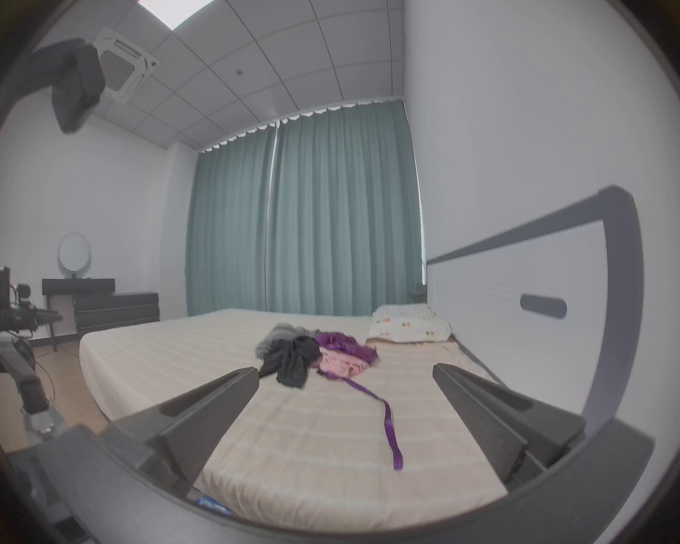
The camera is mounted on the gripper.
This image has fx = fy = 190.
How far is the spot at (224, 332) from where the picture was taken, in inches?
approx. 41.4in

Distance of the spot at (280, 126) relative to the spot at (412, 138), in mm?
approx. 1743mm

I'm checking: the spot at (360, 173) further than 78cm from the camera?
yes

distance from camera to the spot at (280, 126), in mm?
approx. 2188mm

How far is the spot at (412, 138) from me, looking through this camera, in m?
approx. 1.784m

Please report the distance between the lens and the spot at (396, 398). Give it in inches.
approx. 18.1in

